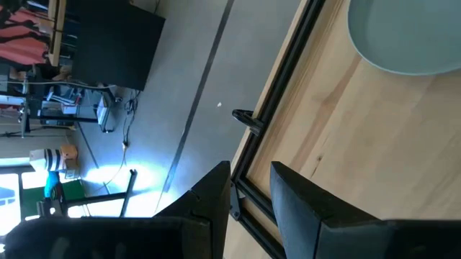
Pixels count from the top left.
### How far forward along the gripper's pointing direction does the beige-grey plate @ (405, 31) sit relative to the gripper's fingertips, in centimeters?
Ignoring sideways offset, the beige-grey plate @ (405, 31) is ahead of the fingertips along the gripper's axis by 22cm.

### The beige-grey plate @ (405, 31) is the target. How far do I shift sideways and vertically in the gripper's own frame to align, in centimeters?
The in-plane displacement from the gripper axis to the beige-grey plate @ (405, 31) amounts to 21cm to the right and 8cm up.

